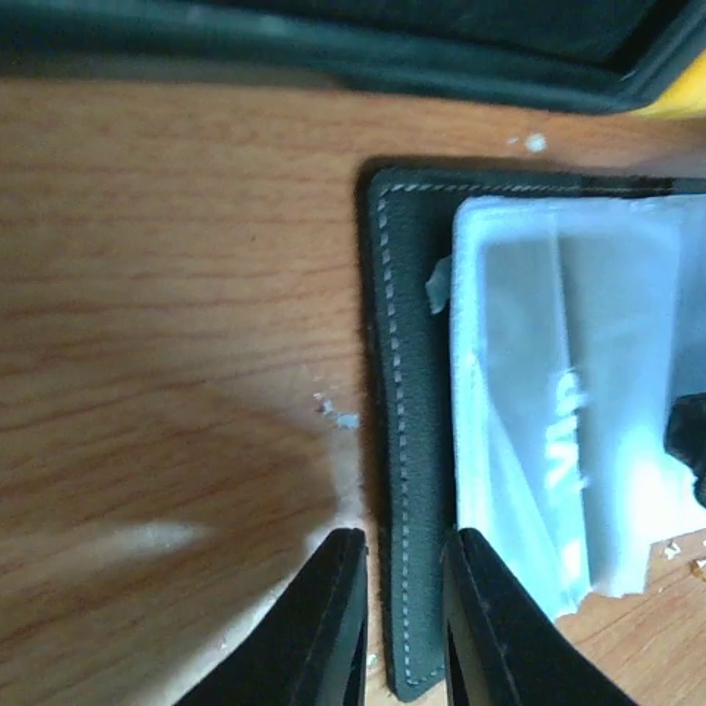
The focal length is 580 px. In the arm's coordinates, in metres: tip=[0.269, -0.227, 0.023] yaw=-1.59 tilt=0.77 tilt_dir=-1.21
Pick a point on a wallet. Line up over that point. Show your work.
Wallet: pixel (408, 202)
Where the gripper would land: (352, 535)
Gap right in the picture ≈ 0.011 m
Gap up in the picture ≈ 0.059 m
Picture right, in the arm's axes = (cos(yaw), sin(yaw)) = (cos(-1.59), sin(-1.59)) = (-0.019, -1.000)
Picture up, in the arm's axes = (-sin(yaw), cos(yaw)) = (1.000, -0.019)
Move = gap right × picture right + gap up × picture up = 0.011 × (-0.019, -1.000) + 0.059 × (1.000, -0.019) = (0.059, -0.012) m
Target = tip + move = (0.269, -0.227) + (0.059, -0.012) = (0.328, -0.239) m
Distance to move = √(0.059² + (-0.012)²) = 0.060 m
Lined up before moving (within 0.02 m)? 0.060 ≥ 0.02, so no
